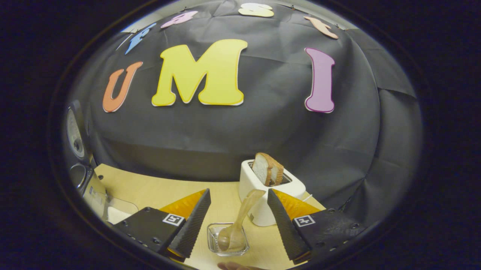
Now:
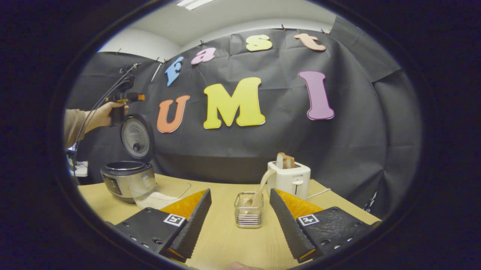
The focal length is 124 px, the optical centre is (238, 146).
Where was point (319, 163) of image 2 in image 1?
[300, 160]
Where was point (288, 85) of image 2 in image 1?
[285, 59]
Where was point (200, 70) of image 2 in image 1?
[167, 32]
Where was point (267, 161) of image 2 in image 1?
[240, 159]
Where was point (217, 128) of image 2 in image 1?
[169, 106]
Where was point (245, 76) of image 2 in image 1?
[225, 37]
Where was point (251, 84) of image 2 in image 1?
[231, 47]
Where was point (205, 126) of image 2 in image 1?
[153, 103]
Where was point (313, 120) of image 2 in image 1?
[310, 111]
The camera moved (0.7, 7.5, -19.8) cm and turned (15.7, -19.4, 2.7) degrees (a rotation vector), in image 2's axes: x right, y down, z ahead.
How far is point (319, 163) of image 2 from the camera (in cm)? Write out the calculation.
In image 1: (300, 160)
Lens distortion: too large to triangulate
Estimated depth ≈ 53.2 cm
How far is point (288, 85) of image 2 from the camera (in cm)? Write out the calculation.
In image 1: (285, 59)
Lens distortion: too large to triangulate
Estimated depth ≈ 51.9 cm
